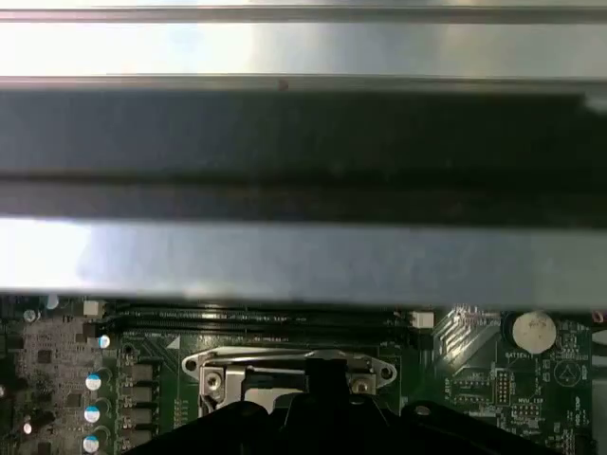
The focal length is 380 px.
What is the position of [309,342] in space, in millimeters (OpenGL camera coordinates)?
(4, -53, -179)

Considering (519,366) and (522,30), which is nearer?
(519,366)

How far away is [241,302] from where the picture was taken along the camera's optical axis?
0.599 feet

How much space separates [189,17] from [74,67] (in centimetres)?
7.3

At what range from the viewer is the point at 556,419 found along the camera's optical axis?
0.175 m

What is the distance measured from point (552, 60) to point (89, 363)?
0.956ft

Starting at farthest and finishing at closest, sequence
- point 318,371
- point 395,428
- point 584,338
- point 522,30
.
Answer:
point 522,30 → point 584,338 → point 318,371 → point 395,428

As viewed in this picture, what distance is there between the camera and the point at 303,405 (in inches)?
4.38

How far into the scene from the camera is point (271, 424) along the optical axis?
0.102 m

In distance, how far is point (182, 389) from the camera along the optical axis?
0.182 m

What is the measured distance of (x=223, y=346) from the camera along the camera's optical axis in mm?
181

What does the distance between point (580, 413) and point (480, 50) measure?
7.55 inches

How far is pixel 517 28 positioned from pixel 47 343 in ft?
0.983

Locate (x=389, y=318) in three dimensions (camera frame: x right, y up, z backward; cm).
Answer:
(4.1, -4.1, -17.7)

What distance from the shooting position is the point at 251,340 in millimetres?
181

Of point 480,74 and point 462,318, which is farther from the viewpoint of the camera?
point 480,74

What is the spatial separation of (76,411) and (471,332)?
0.645 ft

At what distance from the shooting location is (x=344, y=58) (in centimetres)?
21.1

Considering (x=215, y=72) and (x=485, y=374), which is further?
(x=215, y=72)

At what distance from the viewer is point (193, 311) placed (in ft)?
0.596

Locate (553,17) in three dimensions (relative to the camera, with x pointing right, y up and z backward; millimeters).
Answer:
(139, 118, -206)

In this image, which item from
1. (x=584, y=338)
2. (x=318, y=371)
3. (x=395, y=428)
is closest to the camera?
(x=395, y=428)

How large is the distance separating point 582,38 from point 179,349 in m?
0.269
